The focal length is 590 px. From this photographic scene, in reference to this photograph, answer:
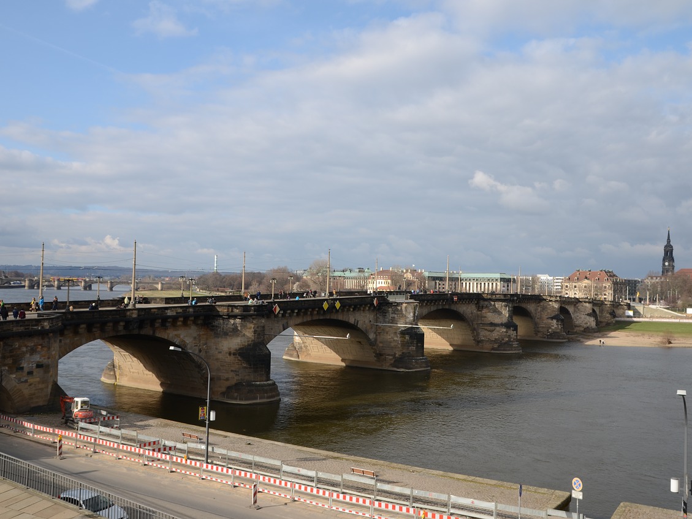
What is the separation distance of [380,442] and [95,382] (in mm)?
28058

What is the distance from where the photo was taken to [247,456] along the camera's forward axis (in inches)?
929

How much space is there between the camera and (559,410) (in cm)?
4398

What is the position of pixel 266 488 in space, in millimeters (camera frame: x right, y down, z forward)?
(-2854, 8284, 21416)

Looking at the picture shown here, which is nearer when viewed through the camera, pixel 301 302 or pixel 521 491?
pixel 521 491

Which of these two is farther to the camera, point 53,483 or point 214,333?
point 214,333

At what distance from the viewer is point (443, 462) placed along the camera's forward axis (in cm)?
3064

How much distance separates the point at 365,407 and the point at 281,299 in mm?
19321

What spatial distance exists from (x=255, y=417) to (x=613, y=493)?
2289 cm

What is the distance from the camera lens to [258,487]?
21.3 metres

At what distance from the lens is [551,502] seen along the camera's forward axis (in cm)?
2231

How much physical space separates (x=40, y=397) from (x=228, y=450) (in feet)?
45.1

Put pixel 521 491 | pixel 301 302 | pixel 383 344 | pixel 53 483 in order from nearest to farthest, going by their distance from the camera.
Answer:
pixel 53 483 < pixel 521 491 < pixel 301 302 < pixel 383 344

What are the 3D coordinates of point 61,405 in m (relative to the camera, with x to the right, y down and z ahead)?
(-15.46, 7.95, 32.52)

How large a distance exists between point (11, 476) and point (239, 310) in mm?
24933

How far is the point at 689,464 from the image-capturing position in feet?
101

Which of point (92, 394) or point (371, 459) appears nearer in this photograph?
point (371, 459)

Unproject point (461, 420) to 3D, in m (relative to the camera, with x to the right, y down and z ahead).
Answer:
(7.93, 11.10, 40.28)

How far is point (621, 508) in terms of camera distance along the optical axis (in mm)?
21645

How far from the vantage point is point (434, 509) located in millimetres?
19575

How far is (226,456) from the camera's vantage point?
24.7 meters

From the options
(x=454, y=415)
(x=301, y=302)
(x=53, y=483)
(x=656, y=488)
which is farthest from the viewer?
(x=301, y=302)

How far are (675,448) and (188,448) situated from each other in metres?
27.6
